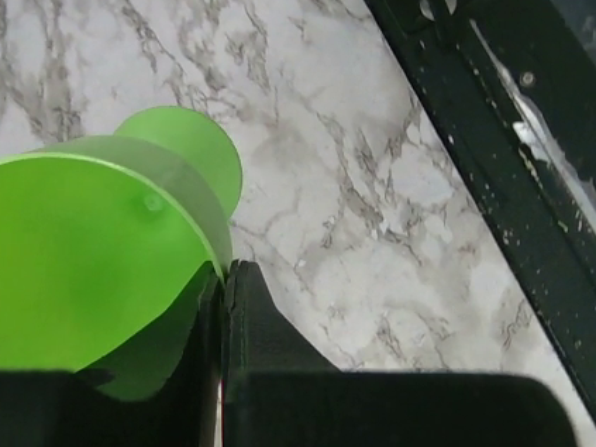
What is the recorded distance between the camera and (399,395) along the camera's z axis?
3.3 cm

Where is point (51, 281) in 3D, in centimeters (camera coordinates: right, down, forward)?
(-8.3, 1.9, 18.0)

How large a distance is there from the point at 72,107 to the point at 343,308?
34.5 cm

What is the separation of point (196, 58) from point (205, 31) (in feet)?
0.090

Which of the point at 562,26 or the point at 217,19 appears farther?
the point at 217,19

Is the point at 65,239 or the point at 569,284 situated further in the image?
the point at 569,284

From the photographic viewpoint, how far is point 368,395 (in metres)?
0.033

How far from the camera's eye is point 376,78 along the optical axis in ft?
1.588

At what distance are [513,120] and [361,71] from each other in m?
0.132

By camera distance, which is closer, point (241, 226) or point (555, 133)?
point (555, 133)

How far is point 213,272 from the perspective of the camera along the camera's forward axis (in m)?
0.132

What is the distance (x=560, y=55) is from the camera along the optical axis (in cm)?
44.7

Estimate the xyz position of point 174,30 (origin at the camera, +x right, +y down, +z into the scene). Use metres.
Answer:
(-0.124, -0.192, 0.536)

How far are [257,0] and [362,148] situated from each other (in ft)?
0.582

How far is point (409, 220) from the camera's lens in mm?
470

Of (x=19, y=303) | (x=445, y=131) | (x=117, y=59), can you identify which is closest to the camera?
(x=19, y=303)

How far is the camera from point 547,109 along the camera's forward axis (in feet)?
1.468

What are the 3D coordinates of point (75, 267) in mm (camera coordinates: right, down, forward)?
(-78, 15, 188)

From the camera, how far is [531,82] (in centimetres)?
45.0

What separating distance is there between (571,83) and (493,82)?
0.057 metres

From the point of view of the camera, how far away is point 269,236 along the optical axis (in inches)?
19.64

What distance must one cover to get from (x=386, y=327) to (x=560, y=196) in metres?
0.171

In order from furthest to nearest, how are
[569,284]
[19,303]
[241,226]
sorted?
[241,226] > [569,284] > [19,303]
